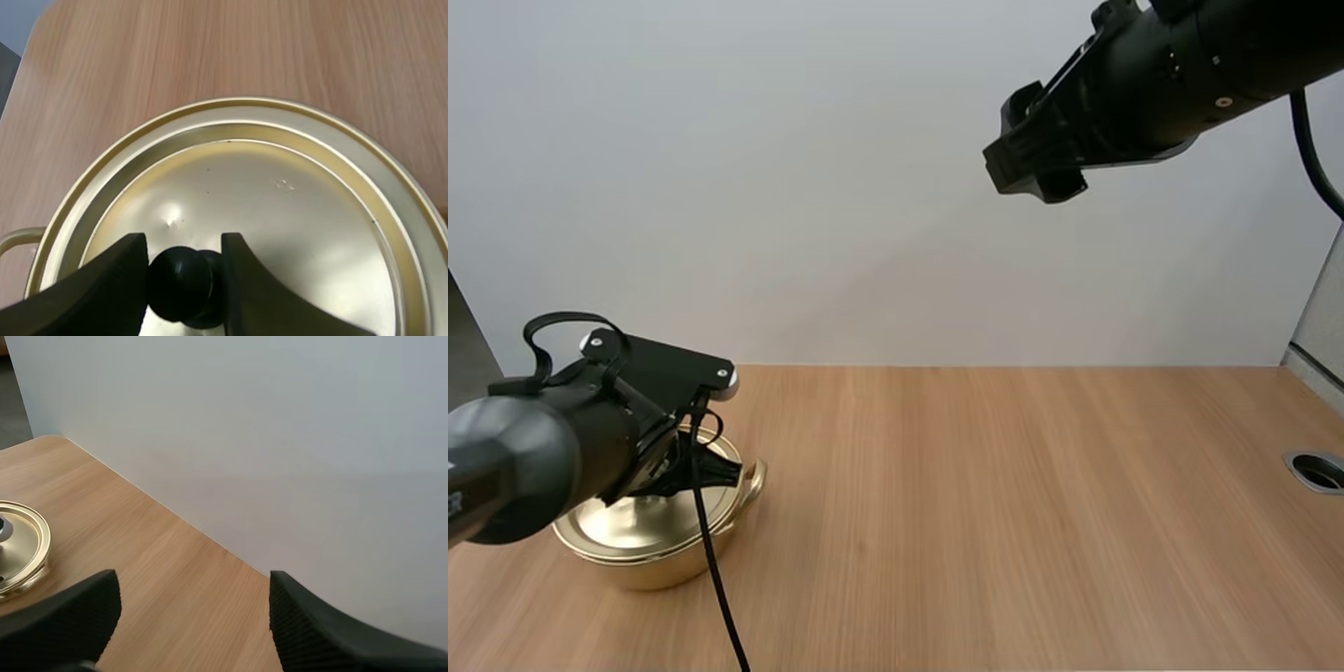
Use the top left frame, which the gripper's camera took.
What's the range from the camera to the lid located at (307, 231)?
5.4 inches
Could you estimate how far the surface at (346, 52) is from the camera?
9.3 inches
How much farther from the camera is the surface at (408, 122) than the surface at (151, 126)?
1.4 inches
